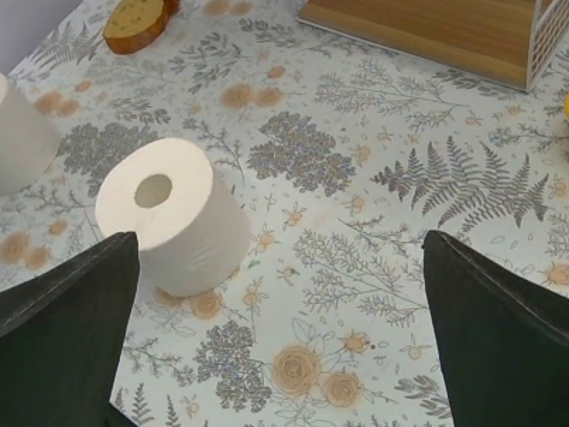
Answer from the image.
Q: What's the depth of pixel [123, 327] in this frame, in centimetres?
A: 13.8 cm
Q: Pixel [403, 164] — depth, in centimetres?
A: 53.7 cm
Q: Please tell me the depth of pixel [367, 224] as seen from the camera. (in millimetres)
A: 514 mm
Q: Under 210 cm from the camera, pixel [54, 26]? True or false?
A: true
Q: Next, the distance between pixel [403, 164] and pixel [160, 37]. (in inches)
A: 15.7 in
